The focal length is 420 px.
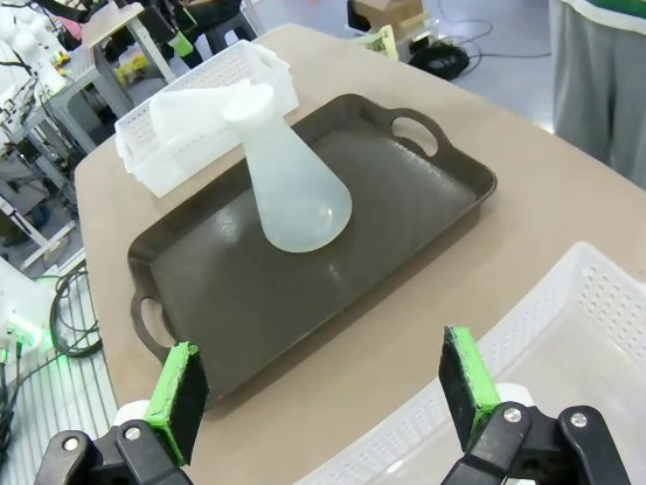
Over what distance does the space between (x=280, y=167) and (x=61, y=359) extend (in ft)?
2.07

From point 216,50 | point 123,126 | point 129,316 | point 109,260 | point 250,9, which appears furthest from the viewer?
point 216,50

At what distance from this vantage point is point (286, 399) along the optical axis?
366mm

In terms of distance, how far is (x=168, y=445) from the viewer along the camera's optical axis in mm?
97

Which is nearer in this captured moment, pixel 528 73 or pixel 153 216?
pixel 153 216

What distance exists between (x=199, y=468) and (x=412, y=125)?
1.521ft

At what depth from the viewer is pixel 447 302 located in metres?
0.37

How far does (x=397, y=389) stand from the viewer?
34.0 centimetres

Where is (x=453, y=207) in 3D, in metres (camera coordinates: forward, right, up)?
(0.432, 0.138, 0.037)

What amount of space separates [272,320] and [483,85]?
76.25 inches

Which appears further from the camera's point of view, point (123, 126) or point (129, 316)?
point (123, 126)

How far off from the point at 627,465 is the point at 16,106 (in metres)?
2.96

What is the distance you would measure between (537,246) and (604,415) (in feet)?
0.57

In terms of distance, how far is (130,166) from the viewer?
0.57m

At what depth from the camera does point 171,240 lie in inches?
21.45

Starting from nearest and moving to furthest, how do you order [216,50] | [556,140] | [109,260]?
[556,140]
[109,260]
[216,50]

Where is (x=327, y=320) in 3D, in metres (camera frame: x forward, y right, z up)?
(0.374, 0.004, -0.070)

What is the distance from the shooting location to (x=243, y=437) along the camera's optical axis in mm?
354

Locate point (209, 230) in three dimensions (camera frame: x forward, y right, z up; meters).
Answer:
(0.533, -0.146, 0.015)

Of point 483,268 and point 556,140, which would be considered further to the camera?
point 556,140

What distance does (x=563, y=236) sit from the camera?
0.37 m

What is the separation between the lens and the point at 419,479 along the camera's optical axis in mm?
286

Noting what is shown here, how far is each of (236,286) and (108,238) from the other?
29.2cm
